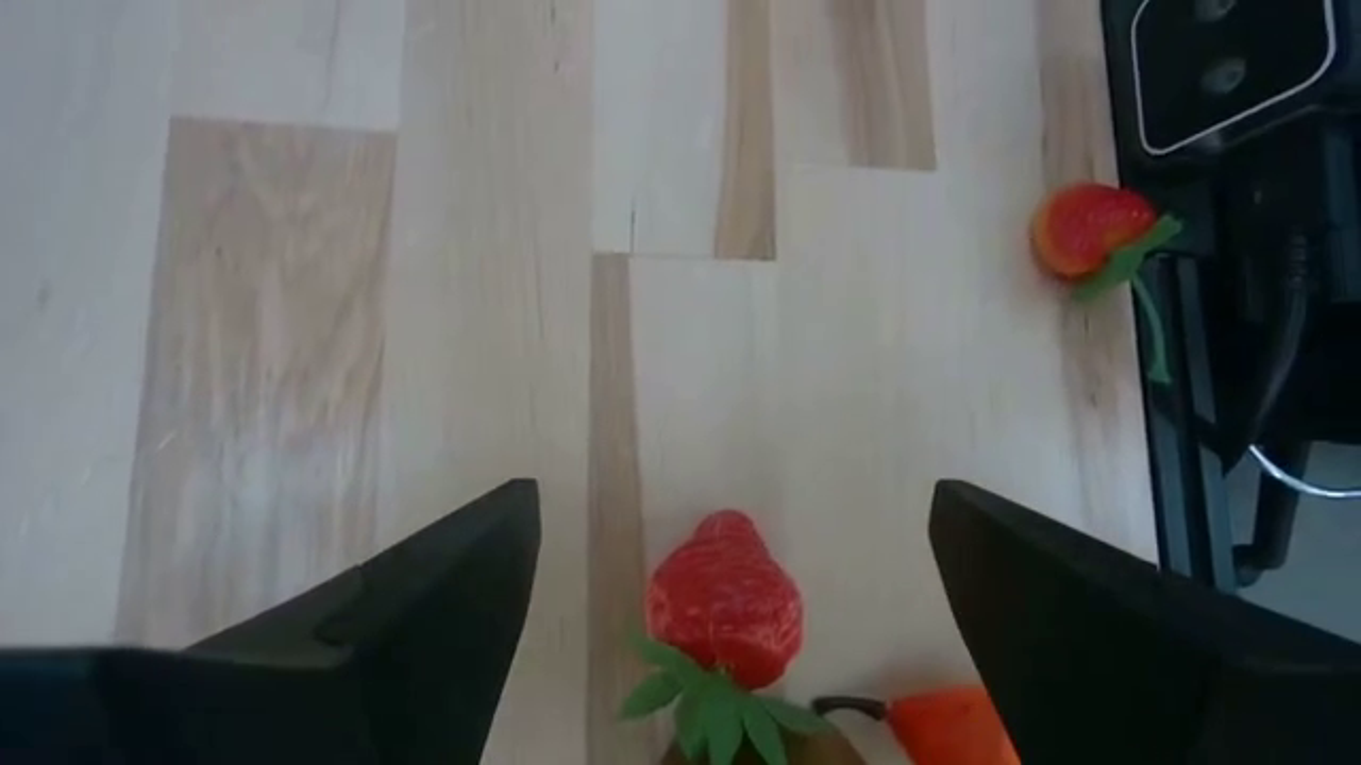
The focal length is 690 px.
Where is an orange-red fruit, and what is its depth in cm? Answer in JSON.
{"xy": [1094, 219], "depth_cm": 16.2}
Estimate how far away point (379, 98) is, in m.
0.152
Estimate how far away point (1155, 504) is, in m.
0.169
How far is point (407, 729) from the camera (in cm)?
6.4
